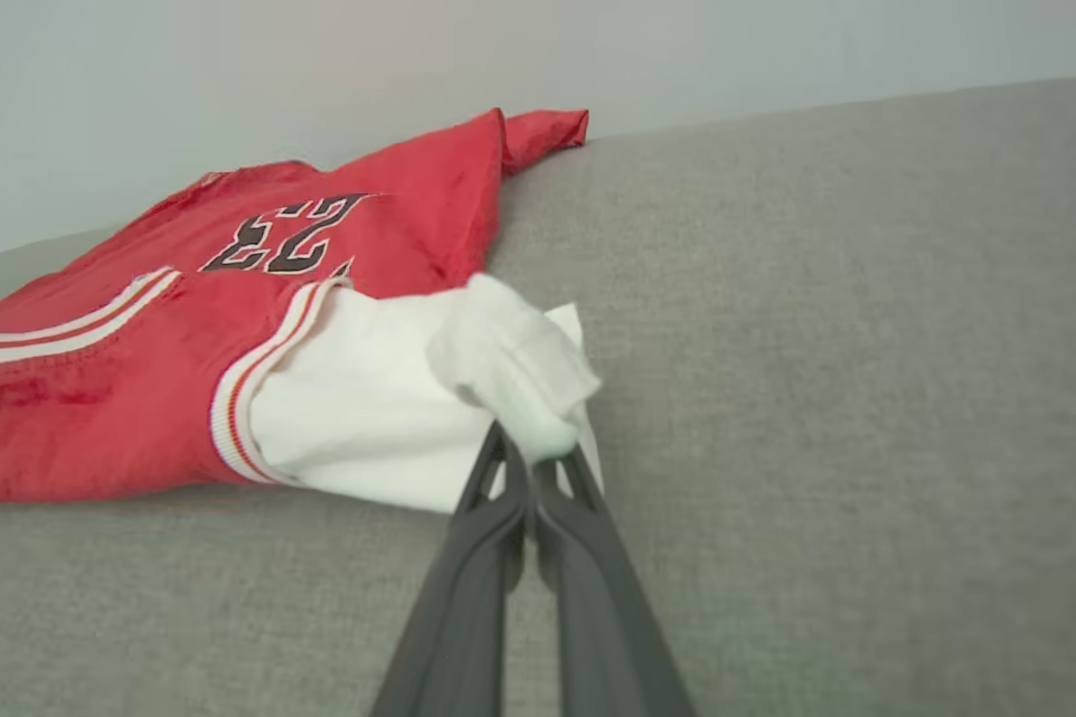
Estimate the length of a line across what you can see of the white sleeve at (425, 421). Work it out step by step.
True span ≈ 5.9 cm
Endpoints: (413, 297), (435, 510)
Apparent span = √((435 - 413)² + (510 - 297)²) = 214 px
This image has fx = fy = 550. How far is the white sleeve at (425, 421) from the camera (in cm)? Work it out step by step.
Depth = focal length · true span / apparent span = 550 · 5.9 / 214 = 15.2 cm
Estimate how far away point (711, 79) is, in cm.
45.5
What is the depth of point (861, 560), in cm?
13.2
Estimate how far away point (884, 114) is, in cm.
27.6
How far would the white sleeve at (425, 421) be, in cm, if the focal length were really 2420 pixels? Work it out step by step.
Depth = focal length · true span / apparent span = 2420 · 5.9 / 214 = 66.7 cm
